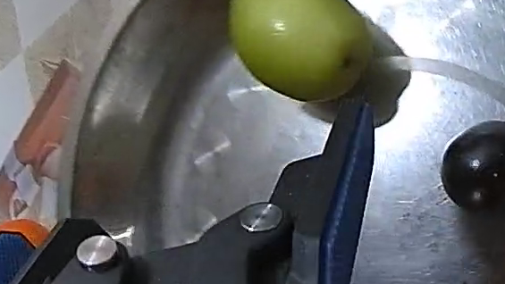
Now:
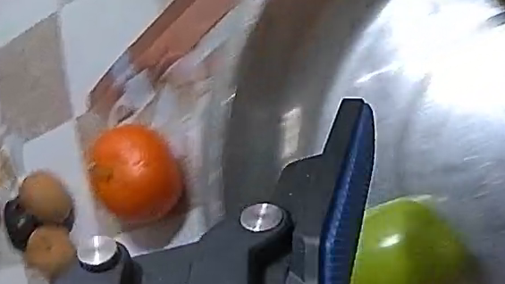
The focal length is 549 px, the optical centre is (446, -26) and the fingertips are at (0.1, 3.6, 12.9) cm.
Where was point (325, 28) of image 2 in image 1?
[154, 113]
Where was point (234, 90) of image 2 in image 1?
[72, 186]
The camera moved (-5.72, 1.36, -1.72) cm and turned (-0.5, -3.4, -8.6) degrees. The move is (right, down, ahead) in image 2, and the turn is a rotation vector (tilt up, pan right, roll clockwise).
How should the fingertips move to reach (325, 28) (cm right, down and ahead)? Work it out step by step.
Match in image 1: (154, 113)
Lens distortion: too large to triangulate
Depth ≈ 20.1 cm
Right of the camera = (x − centre x) × depth / focal length = (325 − 446) × 20.1 / 549 = -4.4 cm
Down from the camera = (y − centre y) × depth / focal length = (28 − (-26)) × 20.1 / 549 = 2.0 cm
Offset = (right, down, depth) − fingertips = (-4.4, 2.0, 20.1) − (0.1, 3.6, 12.9) = (-4.5, -1.6, 7.2) cm
Is that point where the fingertips would close? no
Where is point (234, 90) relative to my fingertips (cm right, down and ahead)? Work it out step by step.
Match in image 1: (72, 186)
Lens distortion: too large to triangulate
Depth ≈ 17.5 cm
Right of the camera ≈ -7.3 cm
Down from the camera ≈ 4.0 cm
Offset = (right, down, depth) − fingertips = (-7.3, 4.0, 17.5) − (0.1, 3.6, 12.9) = (-7.4, 0.4, 4.6) cm
Is that point where the fingertips would close? no
